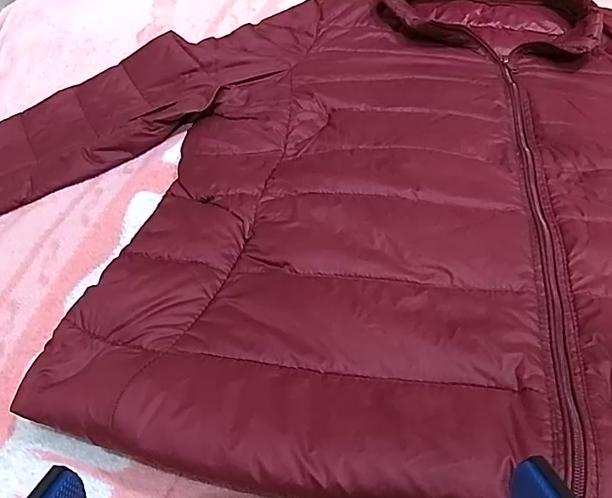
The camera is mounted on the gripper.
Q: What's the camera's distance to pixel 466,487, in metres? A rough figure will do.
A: About 0.16 metres.
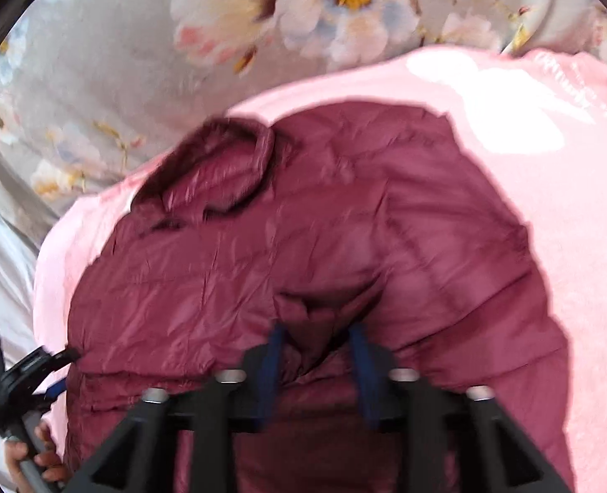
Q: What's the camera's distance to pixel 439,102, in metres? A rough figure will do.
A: About 0.23 metres.
